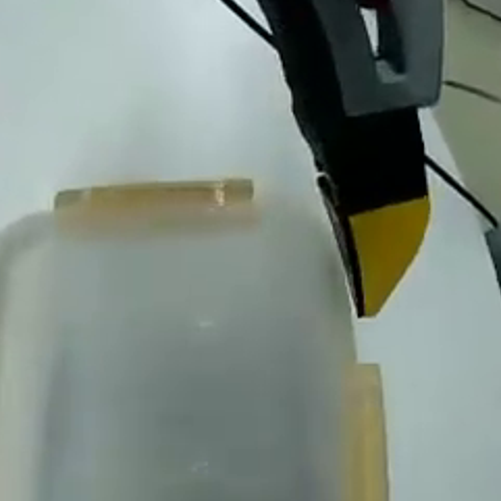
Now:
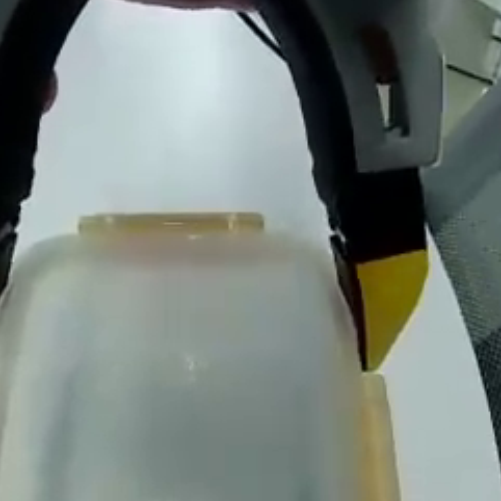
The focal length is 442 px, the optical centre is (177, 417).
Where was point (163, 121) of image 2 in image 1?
[179, 139]
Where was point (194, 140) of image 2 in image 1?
[222, 175]
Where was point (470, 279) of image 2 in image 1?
out of view
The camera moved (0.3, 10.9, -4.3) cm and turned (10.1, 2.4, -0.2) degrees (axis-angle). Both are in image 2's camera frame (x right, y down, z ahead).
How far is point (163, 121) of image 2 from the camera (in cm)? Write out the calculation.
Same point in image 1: (179, 139)
Lens distortion: too large to triangulate
Depth ≈ 28.6 cm
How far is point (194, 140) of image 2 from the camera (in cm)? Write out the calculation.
Same point in image 1: (222, 175)
Lens distortion: too large to triangulate
Depth ≈ 27.2 cm
